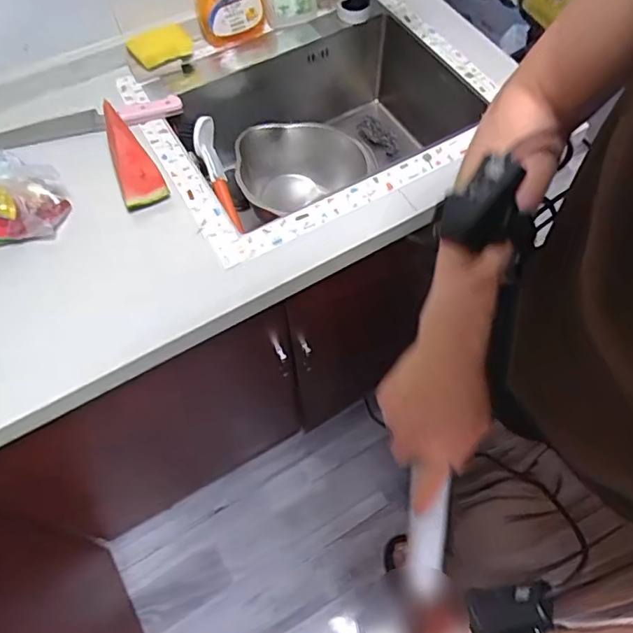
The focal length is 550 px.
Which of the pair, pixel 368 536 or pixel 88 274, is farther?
pixel 368 536

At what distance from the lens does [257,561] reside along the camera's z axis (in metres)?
1.281

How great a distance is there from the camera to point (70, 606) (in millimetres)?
1050

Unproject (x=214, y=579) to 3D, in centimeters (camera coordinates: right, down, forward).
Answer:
(-22.5, 58.3, 126.1)

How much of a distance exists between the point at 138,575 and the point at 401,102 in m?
1.140

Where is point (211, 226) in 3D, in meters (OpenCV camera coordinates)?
(-0.143, -0.123, 0.759)

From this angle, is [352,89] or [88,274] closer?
[88,274]

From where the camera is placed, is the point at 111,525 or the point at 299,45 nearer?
the point at 299,45

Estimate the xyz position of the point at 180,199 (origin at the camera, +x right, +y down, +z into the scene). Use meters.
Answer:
(-0.189, -0.163, 0.774)

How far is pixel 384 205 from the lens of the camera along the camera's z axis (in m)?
0.772

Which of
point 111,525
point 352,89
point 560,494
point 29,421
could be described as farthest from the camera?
point 111,525

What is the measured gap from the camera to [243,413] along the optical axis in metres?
1.207

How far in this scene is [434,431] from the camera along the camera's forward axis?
39.4 cm

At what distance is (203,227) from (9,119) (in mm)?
375

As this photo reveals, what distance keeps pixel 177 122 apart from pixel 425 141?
0.515 m

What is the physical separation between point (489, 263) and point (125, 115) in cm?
64.1

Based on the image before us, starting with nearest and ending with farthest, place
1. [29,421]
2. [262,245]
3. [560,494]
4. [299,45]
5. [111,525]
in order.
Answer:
1. [560,494]
2. [29,421]
3. [262,245]
4. [299,45]
5. [111,525]

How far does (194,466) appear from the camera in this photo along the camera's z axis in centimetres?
124.1

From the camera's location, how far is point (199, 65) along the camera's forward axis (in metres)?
0.901

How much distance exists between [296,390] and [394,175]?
61.6 cm

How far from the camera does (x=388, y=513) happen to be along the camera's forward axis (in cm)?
128.8

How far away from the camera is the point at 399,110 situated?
104.9 centimetres

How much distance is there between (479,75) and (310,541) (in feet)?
3.400
